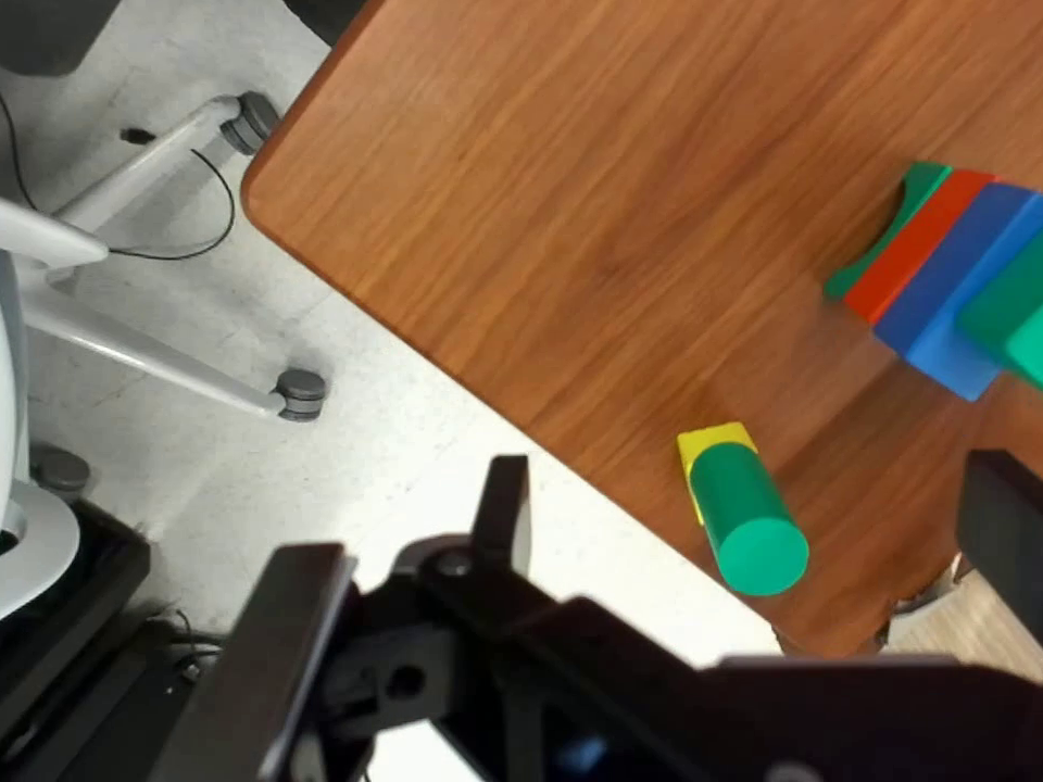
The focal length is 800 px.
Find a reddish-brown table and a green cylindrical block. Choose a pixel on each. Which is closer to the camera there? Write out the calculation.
Reddish-brown table: at (572, 216), depth ≈ 30.3 cm
Green cylindrical block: at (750, 521), depth ≈ 24.9 cm
Comparison: 24.9 < 30.3
Answer: green cylindrical block
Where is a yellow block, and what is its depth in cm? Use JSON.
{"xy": [711, 438], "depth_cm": 32.5}
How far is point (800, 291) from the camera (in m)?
0.316
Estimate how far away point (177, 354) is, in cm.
95.6
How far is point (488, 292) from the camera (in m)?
0.312
